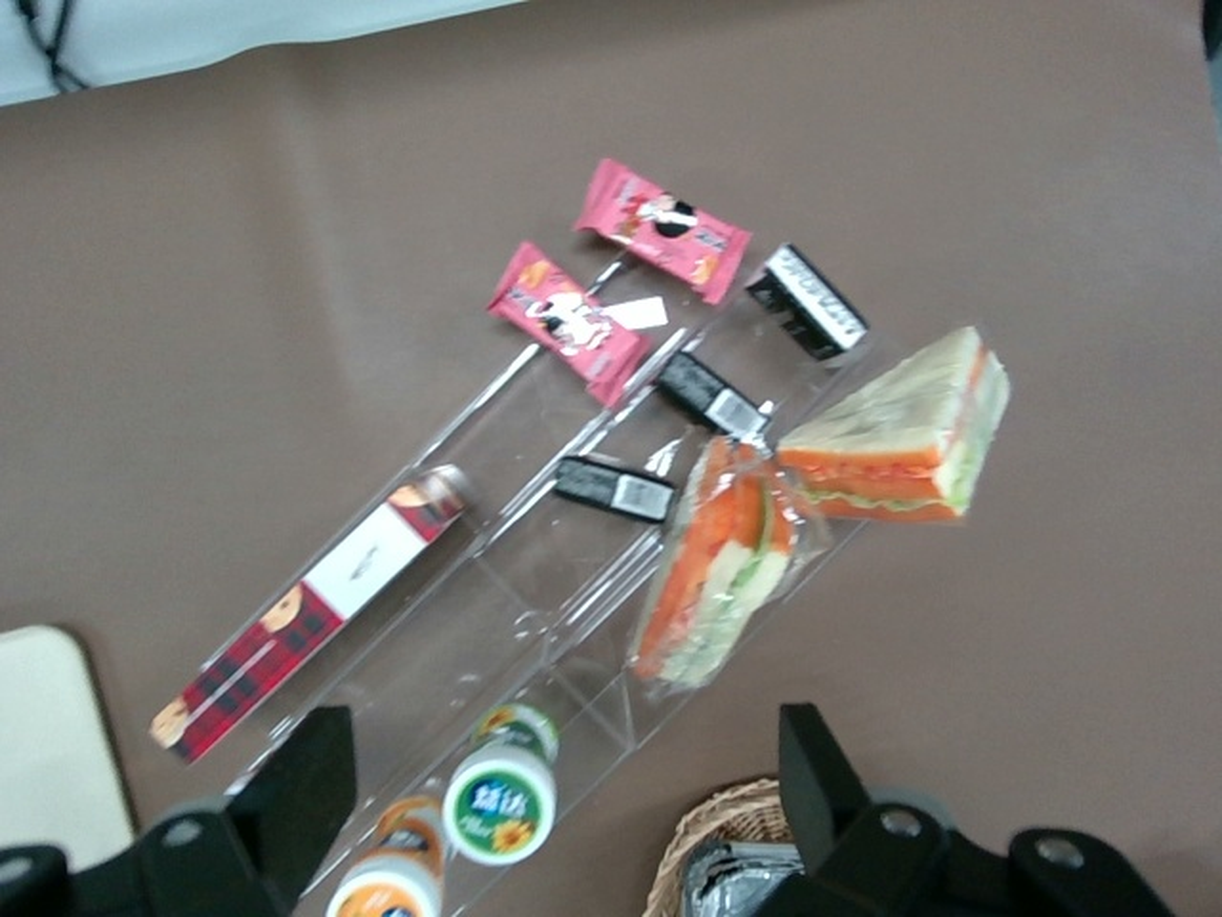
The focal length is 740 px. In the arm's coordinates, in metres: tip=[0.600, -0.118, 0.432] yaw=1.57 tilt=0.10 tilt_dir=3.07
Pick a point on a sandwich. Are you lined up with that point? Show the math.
Sandwich: at (716, 558)
Spot straight below the gripper: (607, 513)
Gap right in the picture ≈ 0.057 m
Gap up in the picture ≈ -0.001 m
Picture right, in the arm's axes = (cos(yaw), sin(yaw)) = (cos(1.57), sin(1.57)) = (0.001, 1.000)
Picture up, in the arm's axes = (-sin(yaw), cos(yaw)) = (-1.000, 0.001)
Move = gap right * picture right + gap up * picture up = 0.057 * (0.001, 1.000) + (-0.001) * (-1.000, 0.001) = (0.001, 0.057) m
Goal = tip + move = (0.600, -0.118) + (0.001, 0.057) = (0.601, -0.061) m
Length of the move = sqrt(0.001^2 + 0.057^2) = 0.057 m
Lined up (within 0.02 m)? 0.057 >= 0.02, so no
